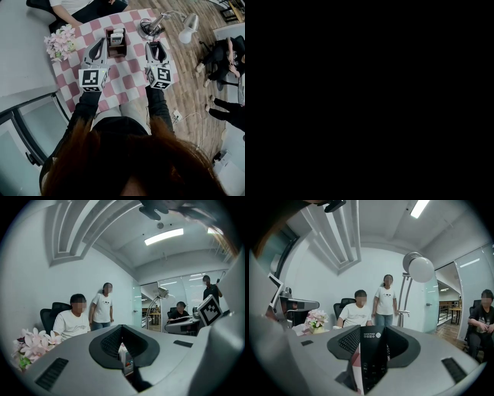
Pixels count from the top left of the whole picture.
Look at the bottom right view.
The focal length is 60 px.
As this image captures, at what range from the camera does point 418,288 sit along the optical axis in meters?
1.394

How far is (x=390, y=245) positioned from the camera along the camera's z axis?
1.572 m

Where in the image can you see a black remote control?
(373, 361)

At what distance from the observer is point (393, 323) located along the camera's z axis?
1220 mm

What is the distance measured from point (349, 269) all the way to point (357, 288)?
0.507m

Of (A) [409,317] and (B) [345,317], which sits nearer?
(B) [345,317]

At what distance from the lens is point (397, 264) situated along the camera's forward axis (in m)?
1.359

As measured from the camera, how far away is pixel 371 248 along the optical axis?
132.6cm

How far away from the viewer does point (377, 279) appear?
1258 mm

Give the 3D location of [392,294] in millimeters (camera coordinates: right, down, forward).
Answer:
(387, -51, 1185)

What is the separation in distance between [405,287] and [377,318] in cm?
99.2

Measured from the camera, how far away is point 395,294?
121.7cm

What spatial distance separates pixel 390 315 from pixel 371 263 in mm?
1259

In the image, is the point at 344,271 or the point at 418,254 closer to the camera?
the point at 418,254

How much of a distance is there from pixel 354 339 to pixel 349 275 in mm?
1354

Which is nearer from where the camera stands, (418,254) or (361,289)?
(418,254)

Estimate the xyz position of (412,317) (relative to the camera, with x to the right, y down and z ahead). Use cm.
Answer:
(103.2, 52.7, 130.1)

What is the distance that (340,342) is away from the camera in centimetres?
5.3
